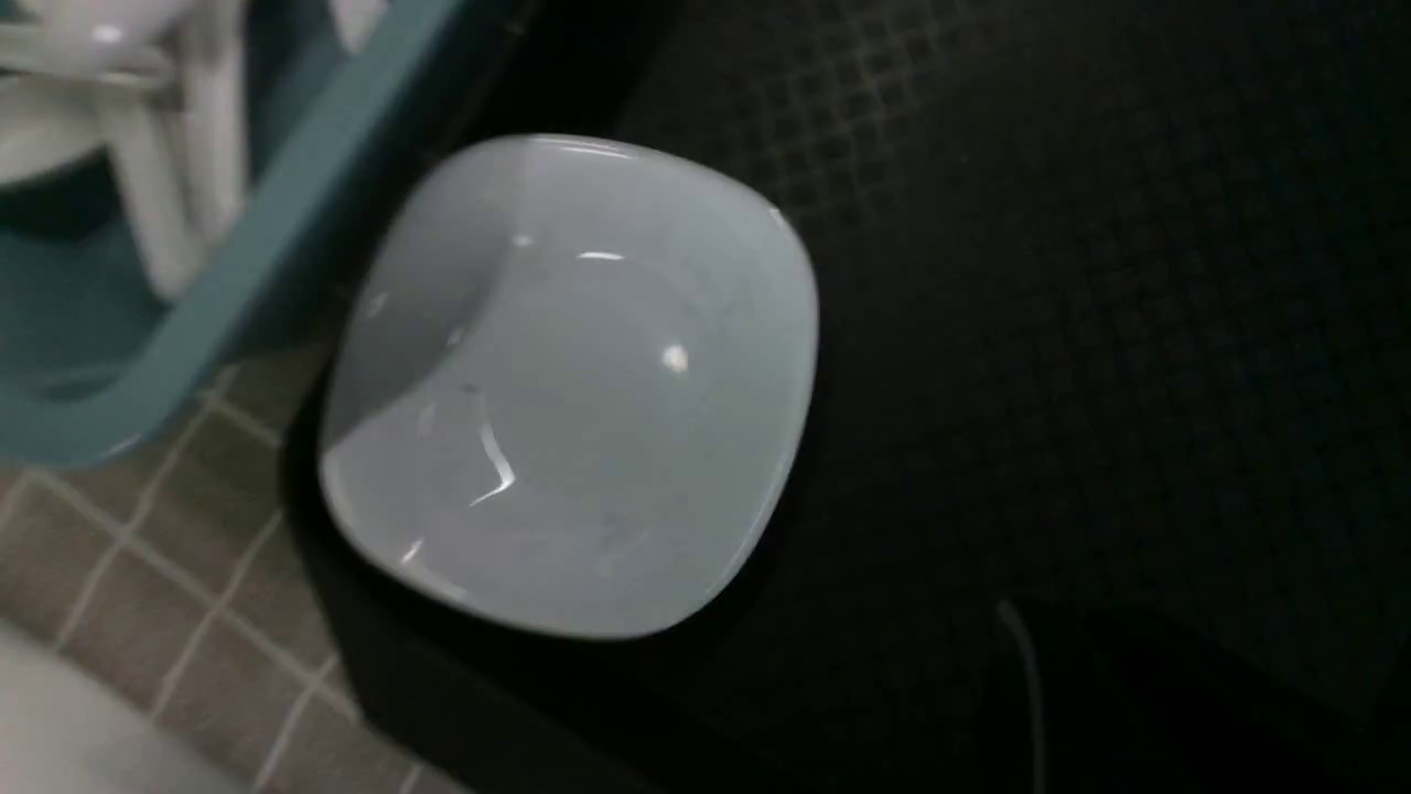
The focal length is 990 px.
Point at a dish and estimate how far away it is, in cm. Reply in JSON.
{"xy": [570, 393], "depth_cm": 29.7}
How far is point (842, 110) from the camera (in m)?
0.30
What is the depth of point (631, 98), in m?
0.31
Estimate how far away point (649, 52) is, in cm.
31.1
